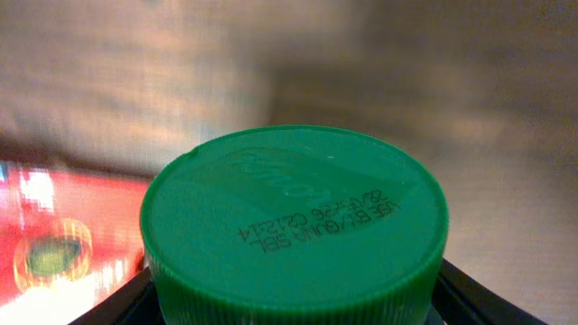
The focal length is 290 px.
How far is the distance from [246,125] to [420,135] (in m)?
0.086

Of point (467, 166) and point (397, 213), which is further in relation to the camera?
point (467, 166)

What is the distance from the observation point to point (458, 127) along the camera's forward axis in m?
0.144

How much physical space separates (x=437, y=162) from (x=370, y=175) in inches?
3.80

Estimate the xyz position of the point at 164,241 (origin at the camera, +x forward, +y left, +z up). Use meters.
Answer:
(0.053, 0.022, -0.015)

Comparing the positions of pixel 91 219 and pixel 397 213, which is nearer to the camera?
pixel 397 213

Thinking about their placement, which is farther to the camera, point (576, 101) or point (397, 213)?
point (576, 101)

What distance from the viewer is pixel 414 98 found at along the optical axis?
0.469 feet

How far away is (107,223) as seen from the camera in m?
0.129

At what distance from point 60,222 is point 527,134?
0.223 m

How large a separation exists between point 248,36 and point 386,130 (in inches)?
3.21

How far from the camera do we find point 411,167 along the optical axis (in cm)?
7.0

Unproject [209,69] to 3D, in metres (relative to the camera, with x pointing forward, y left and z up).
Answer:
(0.143, 0.037, 0.045)

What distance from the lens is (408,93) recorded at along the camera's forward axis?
5.62 inches

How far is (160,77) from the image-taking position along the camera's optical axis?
0.144m

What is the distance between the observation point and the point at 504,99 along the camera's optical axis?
142mm

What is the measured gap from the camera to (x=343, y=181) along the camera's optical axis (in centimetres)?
6.5

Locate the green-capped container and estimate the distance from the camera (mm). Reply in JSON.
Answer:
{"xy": [293, 225], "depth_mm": 56}
